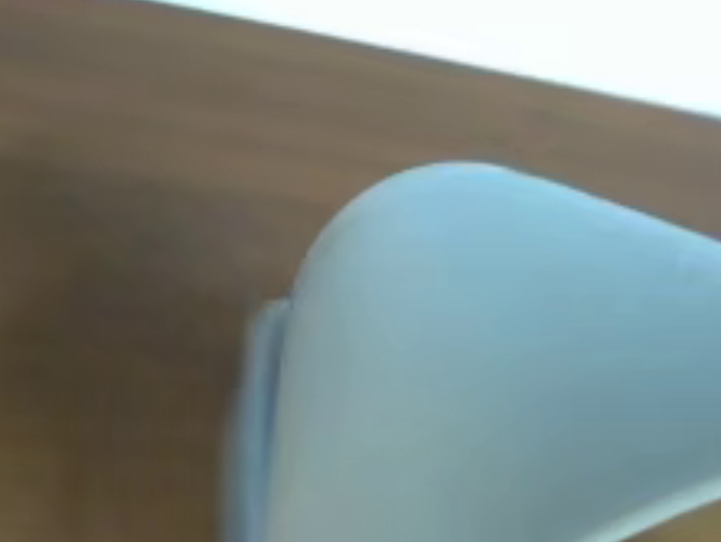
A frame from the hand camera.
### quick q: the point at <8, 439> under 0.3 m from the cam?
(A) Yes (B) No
B

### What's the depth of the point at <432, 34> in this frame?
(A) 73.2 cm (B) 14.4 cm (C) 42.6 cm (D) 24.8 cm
A

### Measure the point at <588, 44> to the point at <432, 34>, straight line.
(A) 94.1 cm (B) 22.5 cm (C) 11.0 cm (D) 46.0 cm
C

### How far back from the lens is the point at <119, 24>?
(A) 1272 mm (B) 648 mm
B

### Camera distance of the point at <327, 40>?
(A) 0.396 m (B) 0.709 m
B

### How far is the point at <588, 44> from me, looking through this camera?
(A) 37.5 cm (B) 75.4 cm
B

